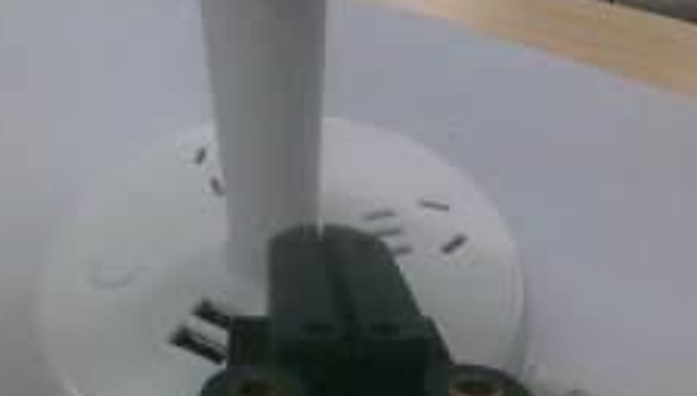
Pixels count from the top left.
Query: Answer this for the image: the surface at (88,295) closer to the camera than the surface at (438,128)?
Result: Yes.
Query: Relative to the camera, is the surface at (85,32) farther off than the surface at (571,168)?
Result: Yes.
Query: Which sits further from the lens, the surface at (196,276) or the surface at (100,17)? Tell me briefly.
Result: The surface at (100,17) is further.
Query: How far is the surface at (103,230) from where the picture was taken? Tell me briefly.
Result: 6.3 inches from the camera.
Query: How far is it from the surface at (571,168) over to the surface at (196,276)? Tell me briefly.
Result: roughly 5.4 inches
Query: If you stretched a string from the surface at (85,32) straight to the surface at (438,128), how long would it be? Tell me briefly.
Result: approx 6.5 inches
